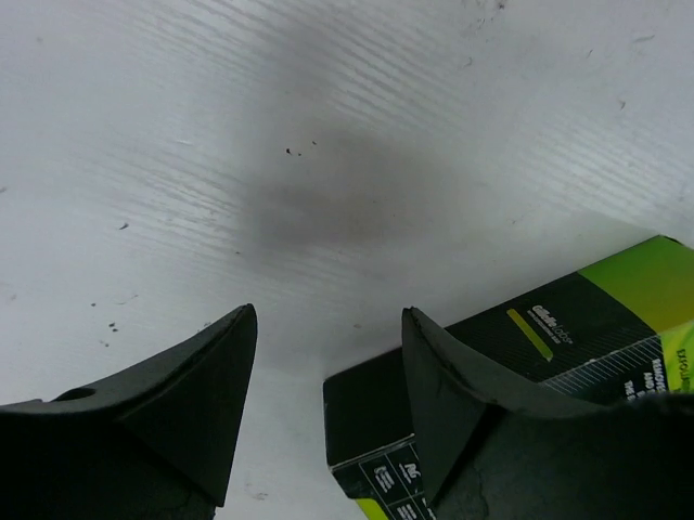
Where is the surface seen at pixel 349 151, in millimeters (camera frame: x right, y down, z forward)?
(2, -46, 172)

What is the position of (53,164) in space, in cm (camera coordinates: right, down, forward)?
(-11.3, -3.9, 16.3)

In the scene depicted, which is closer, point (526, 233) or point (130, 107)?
point (130, 107)

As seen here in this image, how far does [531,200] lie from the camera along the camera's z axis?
18.8 cm

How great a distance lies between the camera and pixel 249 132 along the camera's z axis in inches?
6.50

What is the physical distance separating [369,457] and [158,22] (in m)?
0.18

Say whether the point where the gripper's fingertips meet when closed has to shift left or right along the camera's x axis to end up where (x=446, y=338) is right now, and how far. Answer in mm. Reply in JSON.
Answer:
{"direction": "right", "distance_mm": 31}

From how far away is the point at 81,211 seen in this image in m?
0.17

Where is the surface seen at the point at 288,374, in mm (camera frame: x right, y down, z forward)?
(-28, 56, 217)

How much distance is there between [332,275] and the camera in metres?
0.20

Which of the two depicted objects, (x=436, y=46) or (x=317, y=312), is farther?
(x=317, y=312)

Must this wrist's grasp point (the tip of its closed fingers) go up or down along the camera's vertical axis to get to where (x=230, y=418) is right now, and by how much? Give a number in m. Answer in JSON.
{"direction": "down", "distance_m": 0.025}

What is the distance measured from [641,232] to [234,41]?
7.75 inches

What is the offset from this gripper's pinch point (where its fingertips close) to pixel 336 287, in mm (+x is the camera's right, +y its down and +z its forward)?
(1, -7, 48)

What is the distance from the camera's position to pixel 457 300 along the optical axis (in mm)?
207

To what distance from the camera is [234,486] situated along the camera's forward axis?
0.25m

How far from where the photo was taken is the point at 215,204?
0.577 feet

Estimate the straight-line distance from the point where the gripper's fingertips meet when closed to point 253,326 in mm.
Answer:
27

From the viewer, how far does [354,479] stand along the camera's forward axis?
17.5 centimetres

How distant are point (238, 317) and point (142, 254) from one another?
80mm

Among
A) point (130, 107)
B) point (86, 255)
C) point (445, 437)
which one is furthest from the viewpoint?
point (86, 255)

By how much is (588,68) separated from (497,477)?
0.17 m

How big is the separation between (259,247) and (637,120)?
168 millimetres

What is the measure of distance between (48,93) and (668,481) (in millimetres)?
196

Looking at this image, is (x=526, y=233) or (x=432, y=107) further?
(x=526, y=233)

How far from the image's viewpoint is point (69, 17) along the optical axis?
14.4cm

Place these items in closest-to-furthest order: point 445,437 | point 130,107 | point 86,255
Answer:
point 445,437
point 130,107
point 86,255
